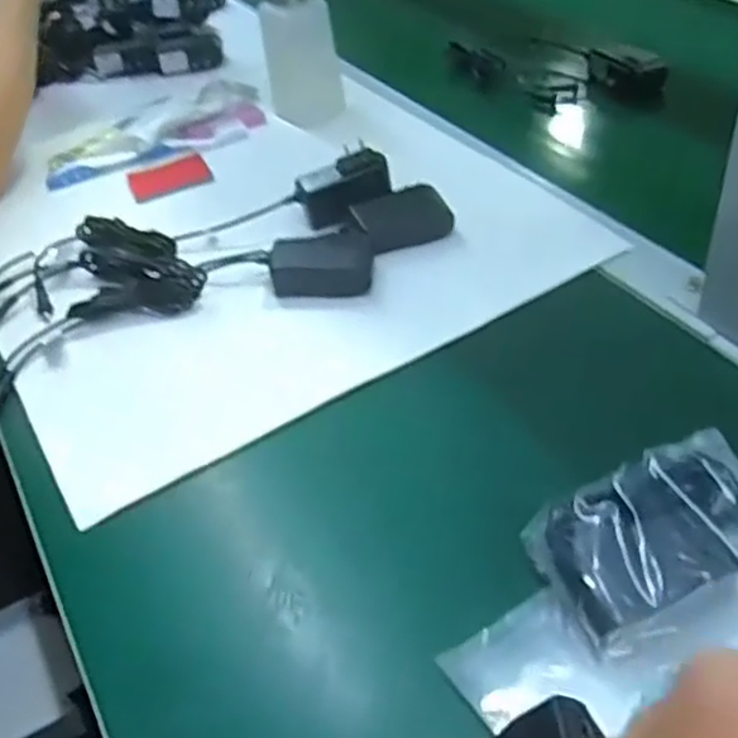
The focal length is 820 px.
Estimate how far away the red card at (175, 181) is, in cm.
74.5
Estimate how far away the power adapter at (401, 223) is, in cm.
62.5
